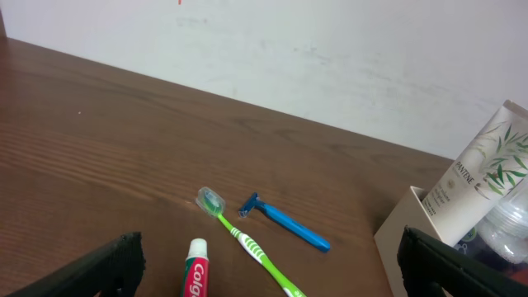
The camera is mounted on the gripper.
<question>If the two objects switched spots, which would shift right in the camera's view, the blue razor handle seen at <274, 214> or the white tube seen at <488, 169>?</question>
<answer>the blue razor handle</answer>
<question>If the blue razor handle seen at <274, 214> slid steadily rightward across the picture while the white tube seen at <488, 169> stayed put, would their side-to-side gap shrink at first?</question>
<answer>yes</answer>
